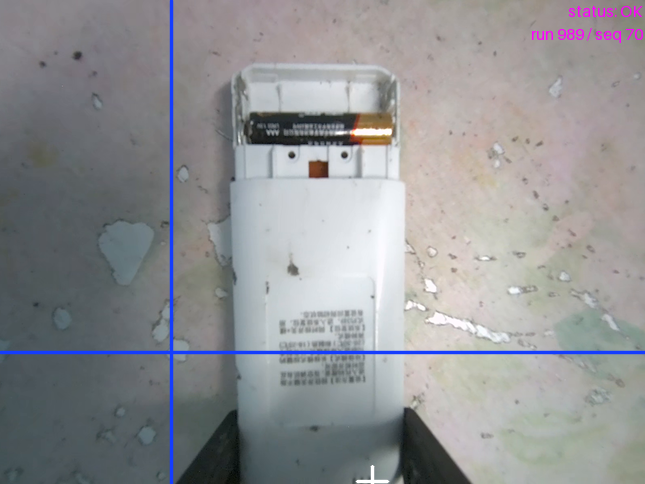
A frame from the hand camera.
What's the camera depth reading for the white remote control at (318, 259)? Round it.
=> 3 inches
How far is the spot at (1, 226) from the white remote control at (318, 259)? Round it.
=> 4 inches
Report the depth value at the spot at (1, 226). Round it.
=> 4 inches
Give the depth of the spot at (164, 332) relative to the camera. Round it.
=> 4 inches
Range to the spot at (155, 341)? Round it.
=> 4 inches
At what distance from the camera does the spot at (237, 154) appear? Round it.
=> 3 inches
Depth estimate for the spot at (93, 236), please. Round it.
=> 4 inches
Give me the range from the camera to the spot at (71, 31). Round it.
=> 4 inches
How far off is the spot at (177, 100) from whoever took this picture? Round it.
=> 4 inches
